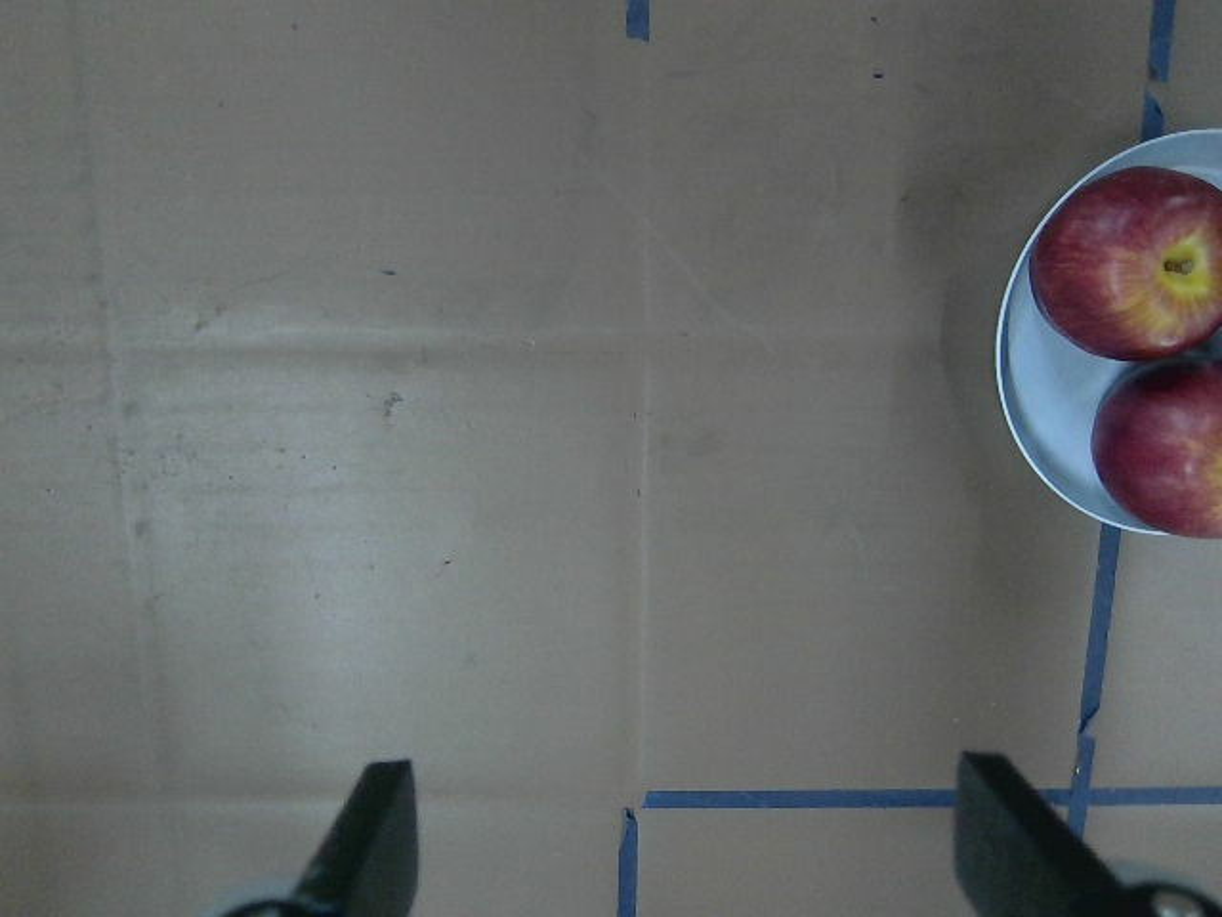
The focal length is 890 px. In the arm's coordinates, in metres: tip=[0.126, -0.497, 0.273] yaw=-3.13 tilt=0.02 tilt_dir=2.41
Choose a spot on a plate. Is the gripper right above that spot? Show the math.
Plate: at (1054, 383)
Spot straight below the gripper: (635, 513)
Gap right in the image ≈ 0.196 m
Gap up in the image ≈ 0.060 m
Image right, in the arm's axes = (cos(yaw), sin(yaw)) = (cos(-3.13), sin(-3.13)) = (-1.000, -0.012)
Image up, in the arm's axes = (-sin(yaw), cos(yaw)) = (0.012, -1.000)
Move = gap right * image right + gap up * image up = 0.196 * (-1.000, -0.012) + 0.060 * (0.012, -1.000) = (-0.195, -0.062) m
Target = tip + move = (0.126, -0.497) + (-0.195, -0.062) = (-0.069, -0.559) m
Distance to move = sqrt((-0.195)^2 + (-0.062)^2) = 0.205 m
Lined up (within 0.02 m)? 0.205 >= 0.02, so no
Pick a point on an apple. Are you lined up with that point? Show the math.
Apple: at (1127, 258)
Spot straight below the gripper: (635, 513)
Gap right in the image ≈ 0.190 m
Gap up in the image ≈ 0.110 m
Image right, in the arm's axes = (cos(yaw), sin(yaw)) = (cos(-3.13), sin(-3.13)) = (-1.000, -0.012)
Image up, in the arm's axes = (-sin(yaw), cos(yaw)) = (0.012, -1.000)
Move = gap right * image right + gap up * image up = 0.190 * (-1.000, -0.012) + 0.110 * (0.012, -1.000) = (-0.189, -0.112) m
Target = tip + move = (0.126, -0.497) + (-0.189, -0.112) = (-0.063, -0.609) m
Distance to move = sqrt((-0.189)^2 + (-0.112)^2) = 0.220 m
Lined up (within 0.02 m)? 0.220 >= 0.02, so no
